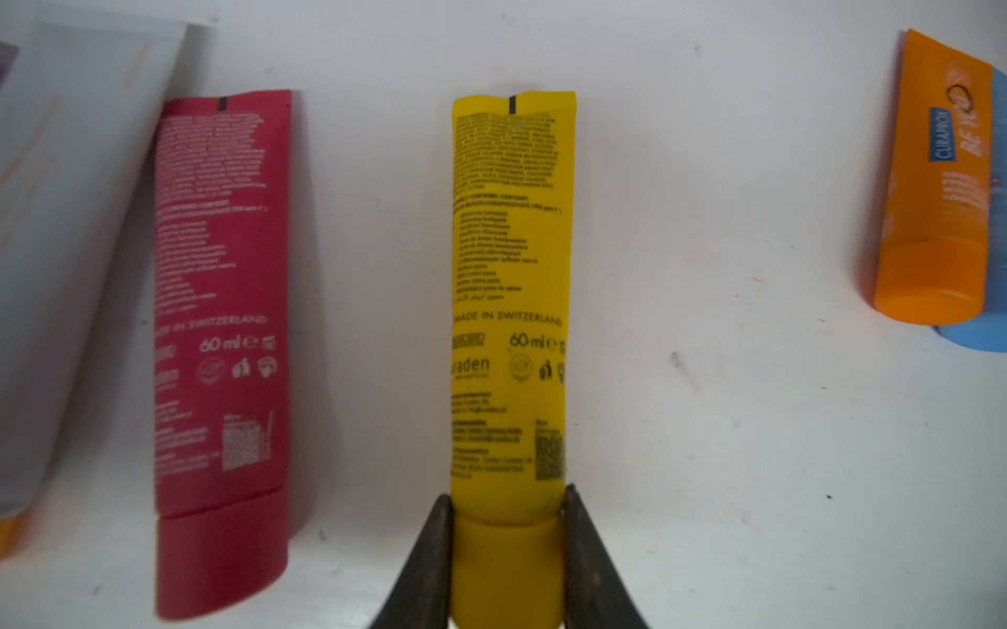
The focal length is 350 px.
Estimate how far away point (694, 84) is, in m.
0.159
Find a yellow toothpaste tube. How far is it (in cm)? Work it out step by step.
Position in the image: (510, 305)
Edge pixels: (451, 360), (566, 360)
Size in pixels = 566 - 451 = 115 px
Actual size ≈ 3.0 cm
Depth = focal length * actual size / size in pixels = 350 * 3.0 / 115 = 9.1 cm
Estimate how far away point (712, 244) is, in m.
0.150
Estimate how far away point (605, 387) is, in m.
0.136
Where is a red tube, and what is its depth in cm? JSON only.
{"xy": [218, 338], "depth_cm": 9.9}
